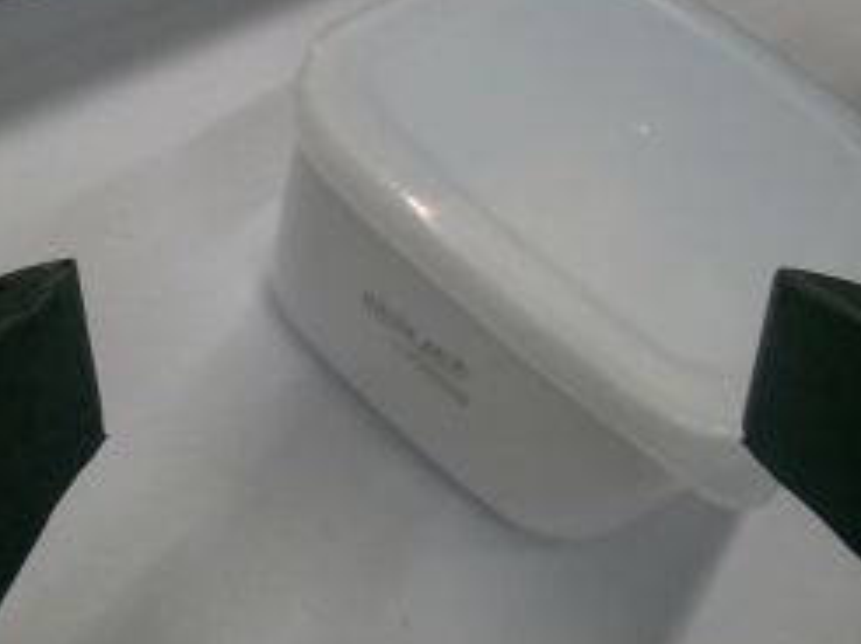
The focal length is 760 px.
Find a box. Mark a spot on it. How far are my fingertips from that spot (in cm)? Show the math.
Where the fingertips would meet: at (439, 332), depth ≈ 11.2 cm
Box: at (575, 229), depth ≈ 13.5 cm
Forward = object depth - fingertip depth = 13.5 - 11.2 = 2.3 cm
Right of the fingertips ≈ 2.6 cm
Down from the fingertips ≈ -1.8 cm
Straight-line distance = √(forward² + right² + down²) = √(2.3² + 2.6² + (-1.8)²) = 3.9 cm
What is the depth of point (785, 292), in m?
0.087
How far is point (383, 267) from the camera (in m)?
0.142
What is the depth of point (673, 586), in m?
0.173
